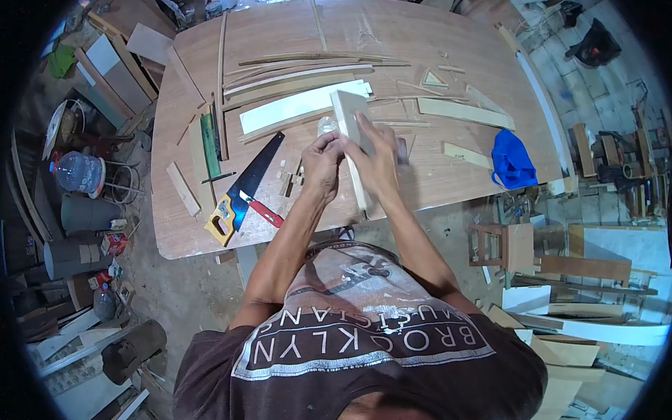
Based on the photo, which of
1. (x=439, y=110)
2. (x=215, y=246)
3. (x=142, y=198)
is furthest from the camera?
(x=142, y=198)

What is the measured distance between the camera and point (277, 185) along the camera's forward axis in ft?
2.31

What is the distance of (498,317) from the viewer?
1.47 meters

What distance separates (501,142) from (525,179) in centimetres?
19.2

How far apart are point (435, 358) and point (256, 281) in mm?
303

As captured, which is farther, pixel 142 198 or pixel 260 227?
pixel 142 198

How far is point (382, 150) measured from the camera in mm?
345

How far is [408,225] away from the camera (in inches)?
13.78

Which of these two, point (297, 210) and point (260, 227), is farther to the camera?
point (260, 227)

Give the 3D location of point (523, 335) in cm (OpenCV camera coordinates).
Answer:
(164.7, 109.6, 119.6)

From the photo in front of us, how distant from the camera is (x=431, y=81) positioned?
77.6 centimetres

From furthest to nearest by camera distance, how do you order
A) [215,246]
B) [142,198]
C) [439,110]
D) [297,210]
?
[142,198], [439,110], [215,246], [297,210]

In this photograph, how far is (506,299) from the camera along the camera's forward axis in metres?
1.51

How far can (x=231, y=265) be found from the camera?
1.46 metres

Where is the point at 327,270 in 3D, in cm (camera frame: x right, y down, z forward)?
(-1.4, 10.2, 37.0)

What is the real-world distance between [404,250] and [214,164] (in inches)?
26.47

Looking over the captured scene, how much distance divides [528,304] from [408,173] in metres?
1.89

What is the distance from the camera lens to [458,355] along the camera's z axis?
0.532 feet

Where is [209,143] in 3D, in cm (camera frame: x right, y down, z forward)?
(-45.8, -24.2, 68.9)

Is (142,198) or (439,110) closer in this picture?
(439,110)

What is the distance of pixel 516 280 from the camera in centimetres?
146.6

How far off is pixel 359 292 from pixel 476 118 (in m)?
0.90

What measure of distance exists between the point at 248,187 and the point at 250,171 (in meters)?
0.05
